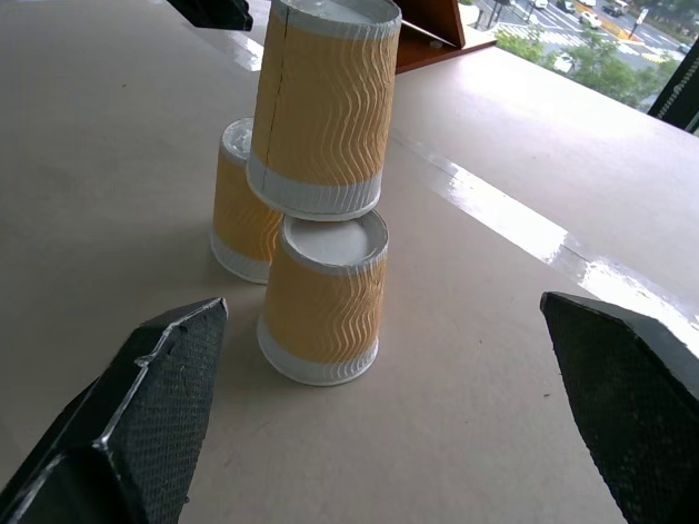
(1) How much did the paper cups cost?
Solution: The photo doesn't show what the cups cost, so I can't tell.
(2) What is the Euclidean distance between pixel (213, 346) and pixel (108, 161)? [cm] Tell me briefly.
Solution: Around 32.3 centimetres.
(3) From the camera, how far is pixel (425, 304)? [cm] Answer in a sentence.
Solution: That's 29.0 centimetres.
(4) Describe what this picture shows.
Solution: Between two black gripper fingers, three upside-down tan and white cups with wavy ridges are arranged on a flat surface with one on top, and a street with cars and greenery is visible in the top right corner.
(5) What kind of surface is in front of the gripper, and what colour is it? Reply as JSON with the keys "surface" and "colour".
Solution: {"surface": "flat tabletop", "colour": "greyish beige"}
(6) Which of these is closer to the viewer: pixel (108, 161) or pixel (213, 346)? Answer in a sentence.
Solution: That would be pixel (213, 346).
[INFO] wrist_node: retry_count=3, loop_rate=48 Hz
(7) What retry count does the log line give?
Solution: A retry count of 3.
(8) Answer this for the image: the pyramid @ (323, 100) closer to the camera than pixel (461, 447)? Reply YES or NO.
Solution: YES
